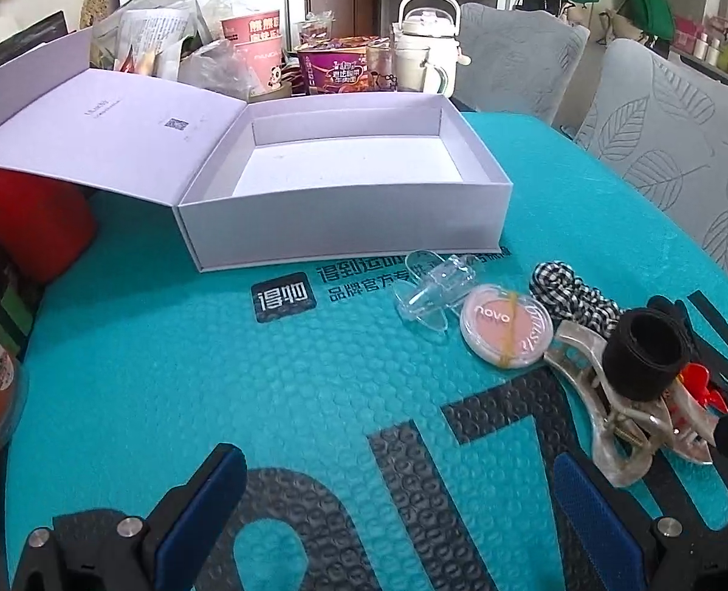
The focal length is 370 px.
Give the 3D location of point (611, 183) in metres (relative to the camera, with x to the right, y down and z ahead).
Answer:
(0.272, -0.136, 0.339)

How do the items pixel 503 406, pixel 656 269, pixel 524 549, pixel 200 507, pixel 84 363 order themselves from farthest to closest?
pixel 656 269
pixel 84 363
pixel 503 406
pixel 524 549
pixel 200 507

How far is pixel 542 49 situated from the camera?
1.958 ft

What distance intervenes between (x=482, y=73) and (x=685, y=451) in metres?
0.896

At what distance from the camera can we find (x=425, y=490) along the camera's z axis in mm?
147

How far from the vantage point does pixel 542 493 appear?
14.0 cm

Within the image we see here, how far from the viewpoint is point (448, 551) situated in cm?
12.6

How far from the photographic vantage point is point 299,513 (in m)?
0.142

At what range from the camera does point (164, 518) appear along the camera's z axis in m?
0.065

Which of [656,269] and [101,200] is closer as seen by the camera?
[656,269]

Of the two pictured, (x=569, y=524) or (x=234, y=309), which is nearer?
(x=569, y=524)

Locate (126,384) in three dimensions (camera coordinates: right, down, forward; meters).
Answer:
(-0.147, 0.050, 0.191)

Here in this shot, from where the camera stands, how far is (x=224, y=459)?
93mm

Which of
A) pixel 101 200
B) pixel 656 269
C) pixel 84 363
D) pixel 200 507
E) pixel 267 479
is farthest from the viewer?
pixel 101 200

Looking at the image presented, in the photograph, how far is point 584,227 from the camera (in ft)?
0.939

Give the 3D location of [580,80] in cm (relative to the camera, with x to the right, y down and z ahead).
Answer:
(39.6, -42.9, 53.9)

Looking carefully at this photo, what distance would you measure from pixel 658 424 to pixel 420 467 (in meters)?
0.117

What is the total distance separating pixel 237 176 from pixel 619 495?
1.225ft

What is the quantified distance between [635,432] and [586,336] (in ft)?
0.190

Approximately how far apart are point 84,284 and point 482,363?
0.323 m

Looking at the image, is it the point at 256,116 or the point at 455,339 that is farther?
the point at 256,116

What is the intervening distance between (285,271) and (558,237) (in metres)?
0.217

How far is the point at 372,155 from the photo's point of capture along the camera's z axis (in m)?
0.369
